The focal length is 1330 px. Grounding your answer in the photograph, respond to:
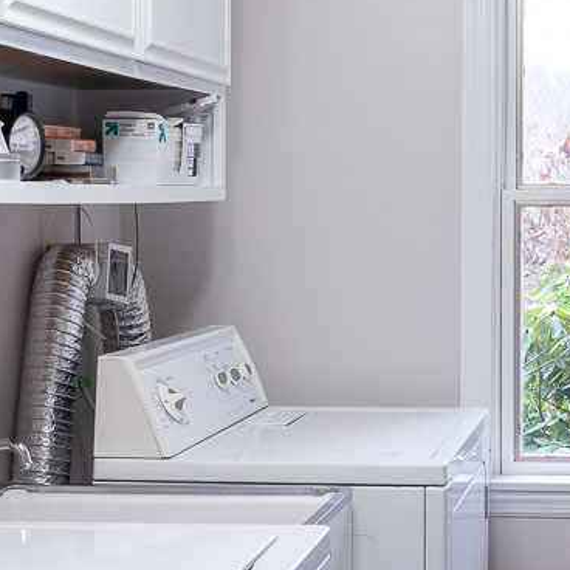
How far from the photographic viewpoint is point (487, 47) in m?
3.22

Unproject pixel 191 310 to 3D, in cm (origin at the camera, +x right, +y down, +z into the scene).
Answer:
(-23, 6, 337)

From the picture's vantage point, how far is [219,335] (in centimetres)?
303

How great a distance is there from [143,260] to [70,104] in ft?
1.60

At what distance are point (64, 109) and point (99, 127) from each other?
14 centimetres

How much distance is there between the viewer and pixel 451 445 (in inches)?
103

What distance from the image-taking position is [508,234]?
3.33m

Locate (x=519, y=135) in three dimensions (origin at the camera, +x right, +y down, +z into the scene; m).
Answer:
(0.59, -0.38, 3.33)

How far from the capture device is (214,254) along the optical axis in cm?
336

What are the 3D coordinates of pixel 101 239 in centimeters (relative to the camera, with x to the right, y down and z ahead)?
(-44, -11, 326)

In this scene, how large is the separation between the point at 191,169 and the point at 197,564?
1287mm

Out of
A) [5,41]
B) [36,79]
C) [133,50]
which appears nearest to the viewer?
[5,41]

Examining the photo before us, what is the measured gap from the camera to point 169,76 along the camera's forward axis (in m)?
2.59

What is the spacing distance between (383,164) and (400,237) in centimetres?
19

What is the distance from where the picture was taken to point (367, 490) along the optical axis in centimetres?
239

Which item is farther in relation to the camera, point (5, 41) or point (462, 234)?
point (462, 234)

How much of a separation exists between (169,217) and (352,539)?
124cm

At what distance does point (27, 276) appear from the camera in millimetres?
2822

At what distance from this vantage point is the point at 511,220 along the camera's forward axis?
10.9 feet

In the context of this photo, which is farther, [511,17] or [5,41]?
[511,17]

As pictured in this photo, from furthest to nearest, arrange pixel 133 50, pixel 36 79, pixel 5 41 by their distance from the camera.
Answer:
pixel 36 79 → pixel 133 50 → pixel 5 41

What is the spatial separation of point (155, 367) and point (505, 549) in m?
1.15

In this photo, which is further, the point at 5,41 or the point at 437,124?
the point at 437,124
